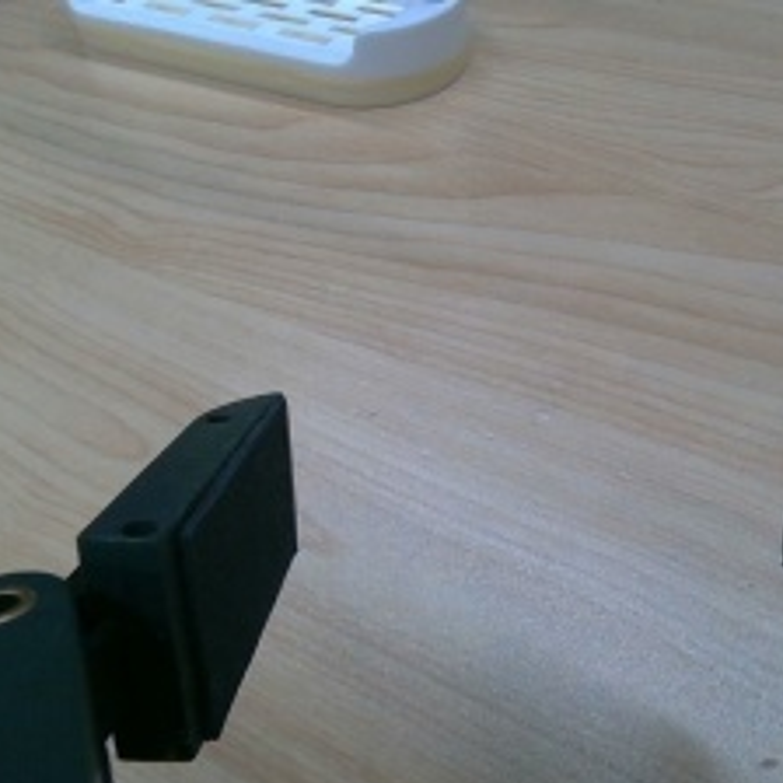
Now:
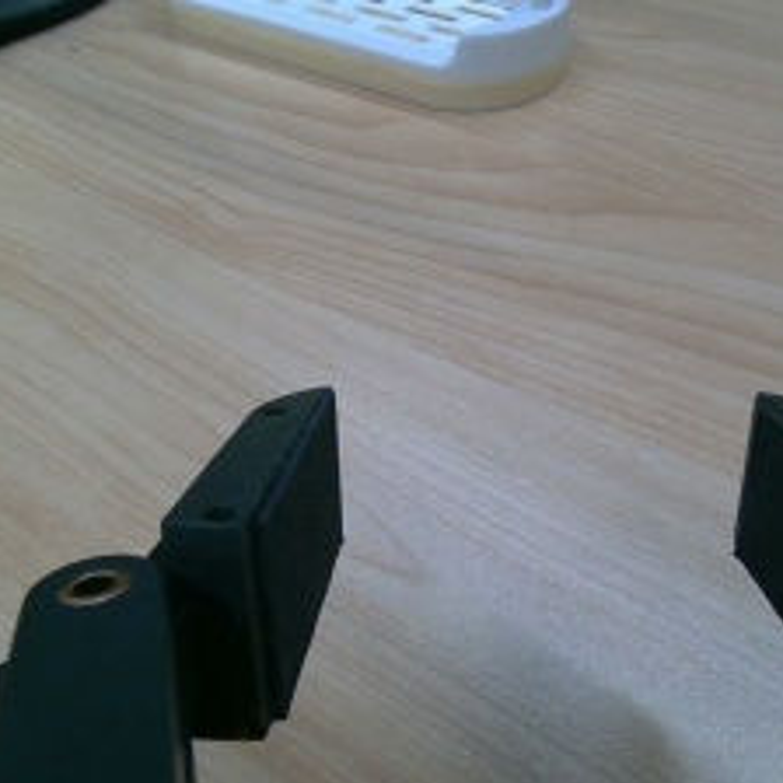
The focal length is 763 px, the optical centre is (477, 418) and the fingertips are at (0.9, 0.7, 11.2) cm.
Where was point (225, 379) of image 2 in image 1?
[137, 377]
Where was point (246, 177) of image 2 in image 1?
[155, 183]
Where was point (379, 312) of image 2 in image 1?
[287, 303]
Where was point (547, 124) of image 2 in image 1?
[449, 114]
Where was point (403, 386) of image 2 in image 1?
[310, 370]
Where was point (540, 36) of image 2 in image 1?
[436, 30]
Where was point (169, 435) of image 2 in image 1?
[84, 435]
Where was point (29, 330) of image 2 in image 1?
out of view
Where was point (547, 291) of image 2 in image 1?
[449, 272]
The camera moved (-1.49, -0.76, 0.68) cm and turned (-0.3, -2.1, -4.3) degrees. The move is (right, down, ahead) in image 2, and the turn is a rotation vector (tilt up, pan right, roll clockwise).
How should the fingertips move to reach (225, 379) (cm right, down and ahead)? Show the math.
Match in image 1: (137, 377)
Lens distortion: small
With the camera's turn undone = (137, 377) rotated by (0.3, 2.1, 4.3) degrees = (174, 350)
Parallax in x = 174 - 225 = -51 px
Pixels from centre = 174 - 477 = -303 px
Depth = (focal length * move right - pixels from centre * move ahead) / parallax = (763 * (-1.49) - (-303) * 0.68) / (-51) = (-1136.87 - (-206.04)) / (-51) = -930.83 / (-51) = 18.3 cm
Right of the camera = (x - centre x) * depth / focal length = (225 - 477) * 18.3 / 763 = -6.0 cm
Down from the camera = (y - centre y) * depth / focal length = (379 - 418) * 18.3 / 763 = -0.9 cm
From the fingertips = (right, down, depth) - fingertips = (-6.0, -0.9, 18.3) - (0.9, 0.7, 11.2) = (-6.9, -1.6, 7.1) cm
Between the fingers? no
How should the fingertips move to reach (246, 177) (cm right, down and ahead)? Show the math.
Match in image 1: (155, 183)
Lens distortion: small
With the camera's turn undone = (155, 183) rotated by (0.3, 2.1, 4.3) degrees = (205, 160)
Parallax in x = 205 - 246 = -41 px
Pixels from centre = 205 - 477 = -272 px
Depth = (focal length * move right - pixels from centre * move ahead) / parallax = (763 * (-1.49) - (-272) * 0.68) / (-41) = (-1136.87 - (-184.96)) / (-41) = -951.91 / (-41) = 23.2 cm
Right of the camera = (x - centre x) * depth / focal length = (246 - 477) * 23.2 / 763 = -7.0 cm
Down from the camera = (y - centre y) * depth / focal length = (177 - 418) * 23.2 / 763 = -7.3 cm
From the fingertips = (right, down, depth) - fingertips = (-7.0, -7.3, 23.2) - (0.9, 0.7, 11.2) = (-7.9, -8.0, 12.0) cm
Between the fingers? no
